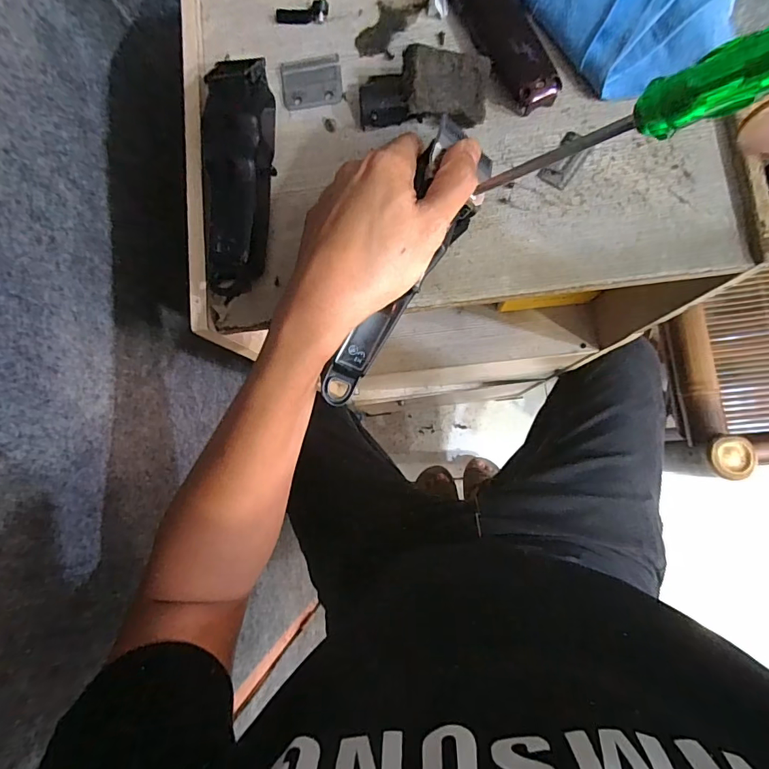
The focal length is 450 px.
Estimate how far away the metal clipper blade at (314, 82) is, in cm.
34.6
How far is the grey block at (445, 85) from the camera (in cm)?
31.6
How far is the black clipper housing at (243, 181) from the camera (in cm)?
32.0
